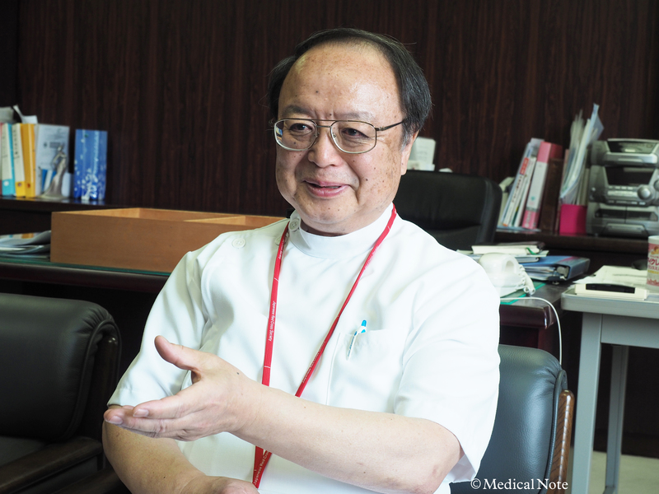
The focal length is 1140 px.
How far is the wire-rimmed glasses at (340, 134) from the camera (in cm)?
137.1
